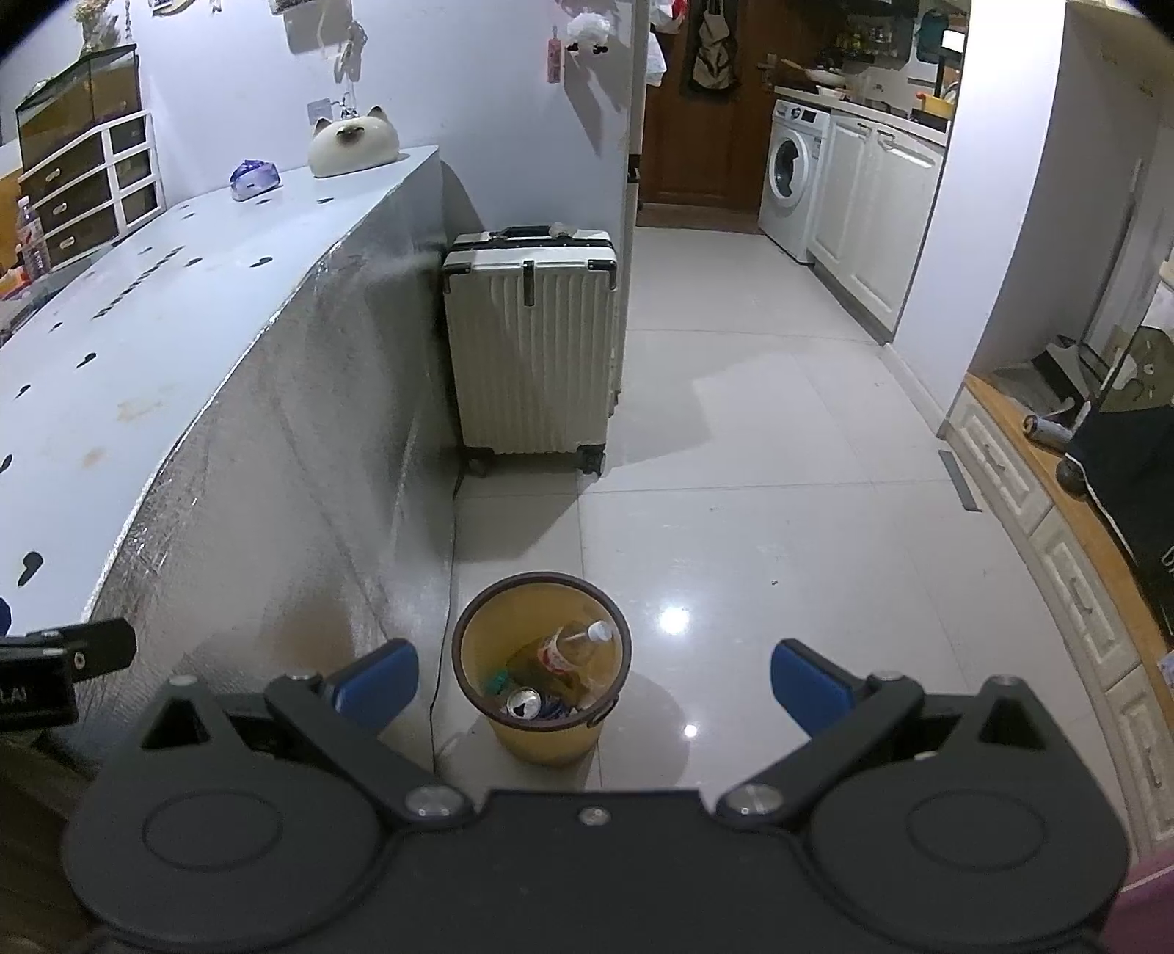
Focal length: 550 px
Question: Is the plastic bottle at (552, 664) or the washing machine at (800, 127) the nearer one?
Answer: the plastic bottle

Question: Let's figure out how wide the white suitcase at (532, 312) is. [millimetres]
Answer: 350 millimetres or so.

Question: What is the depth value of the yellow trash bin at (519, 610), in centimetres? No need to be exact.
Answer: 84 centimetres or so.

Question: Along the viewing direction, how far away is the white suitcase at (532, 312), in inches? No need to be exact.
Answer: The camera is 40 inches from the white suitcase at (532, 312).

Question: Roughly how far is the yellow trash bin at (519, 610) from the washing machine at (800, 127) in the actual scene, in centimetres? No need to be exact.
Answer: I'd say 264 centimetres.

